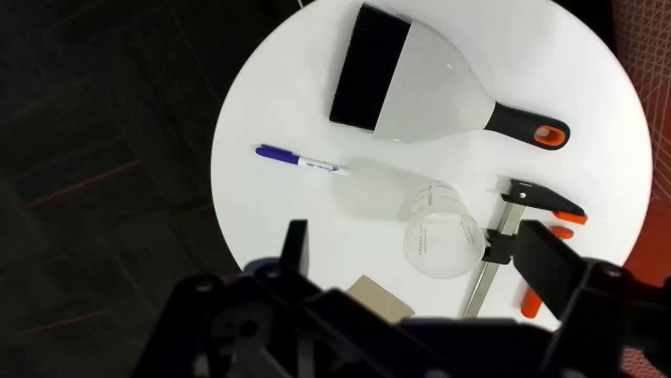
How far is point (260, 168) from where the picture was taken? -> Depth: 0.56 meters.
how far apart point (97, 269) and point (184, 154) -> Close to 0.76 meters.
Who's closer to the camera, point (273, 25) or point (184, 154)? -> I'd say point (273, 25).
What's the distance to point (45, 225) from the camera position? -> Close to 1.63 meters.
